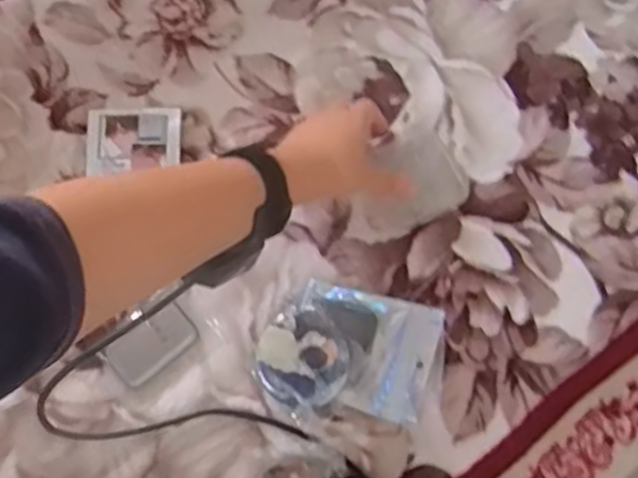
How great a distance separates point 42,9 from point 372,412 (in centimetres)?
42.3

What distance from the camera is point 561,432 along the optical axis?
1.901 ft

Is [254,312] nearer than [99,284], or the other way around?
[99,284]

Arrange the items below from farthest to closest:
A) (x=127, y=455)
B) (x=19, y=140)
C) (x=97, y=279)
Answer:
1. (x=19, y=140)
2. (x=127, y=455)
3. (x=97, y=279)

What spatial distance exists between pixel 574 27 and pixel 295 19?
0.259m

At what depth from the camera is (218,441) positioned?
53.9 centimetres

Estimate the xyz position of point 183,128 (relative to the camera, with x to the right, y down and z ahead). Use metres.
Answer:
(-0.120, -0.098, 0.610)

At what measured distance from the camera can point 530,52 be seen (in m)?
0.653

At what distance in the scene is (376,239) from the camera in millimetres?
595

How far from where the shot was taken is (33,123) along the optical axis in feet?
1.911

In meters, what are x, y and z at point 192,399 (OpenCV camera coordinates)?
(-0.099, 0.125, 0.542)

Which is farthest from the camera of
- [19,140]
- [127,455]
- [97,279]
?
[19,140]

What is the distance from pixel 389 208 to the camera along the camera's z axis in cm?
60.1

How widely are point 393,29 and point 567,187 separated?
0.696 ft

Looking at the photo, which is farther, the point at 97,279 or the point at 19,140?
the point at 19,140

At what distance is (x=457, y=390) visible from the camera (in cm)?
56.7

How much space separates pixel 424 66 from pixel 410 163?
0.099 m

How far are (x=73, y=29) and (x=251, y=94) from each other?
162 millimetres

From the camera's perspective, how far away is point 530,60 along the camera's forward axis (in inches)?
25.60

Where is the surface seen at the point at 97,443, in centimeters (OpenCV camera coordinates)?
(-16.8, 15.5, 52.5)

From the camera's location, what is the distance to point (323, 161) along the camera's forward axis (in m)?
0.496

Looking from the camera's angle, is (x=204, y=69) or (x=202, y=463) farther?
(x=204, y=69)

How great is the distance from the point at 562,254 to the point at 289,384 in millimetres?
253
